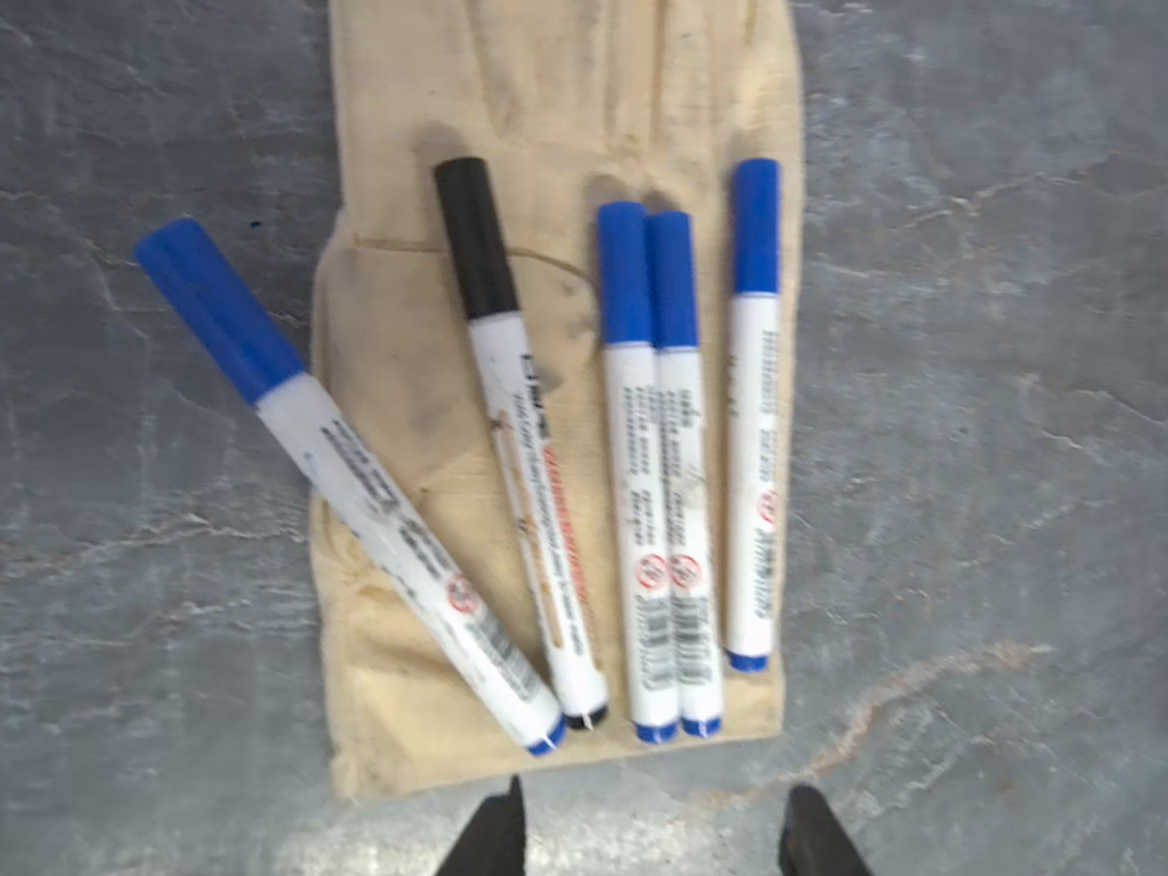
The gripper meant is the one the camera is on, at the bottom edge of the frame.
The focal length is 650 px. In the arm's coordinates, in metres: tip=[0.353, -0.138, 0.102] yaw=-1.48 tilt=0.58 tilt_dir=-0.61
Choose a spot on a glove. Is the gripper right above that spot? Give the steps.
Glove: at (553, 43)
Going straight down, the gripper lands at: (517, 673)
Offset right in the image ~ 0.012 m
Offset up in the image ~ 0.151 m
Image right, in the arm's axes = (cos(yaw), sin(yaw)) = (cos(-1.48), sin(-1.48)) = (0.091, -0.996)
Image up, in the arm's axes = (-sin(yaw), cos(yaw)) = (0.996, 0.091)
Move = offset right * image right + offset up * image up = 0.012 * (0.091, -0.996) + 0.151 * (0.996, 0.091) = (0.151, 0.002) m
Target = tip + move = (0.353, -0.138) + (0.151, 0.002) = (0.504, -0.136) m
Distance to move = sqrt(0.151**2 + 0.002**2) = 0.151 m
Lined up (within 0.02 m)? 0.151 >= 0.02, so no
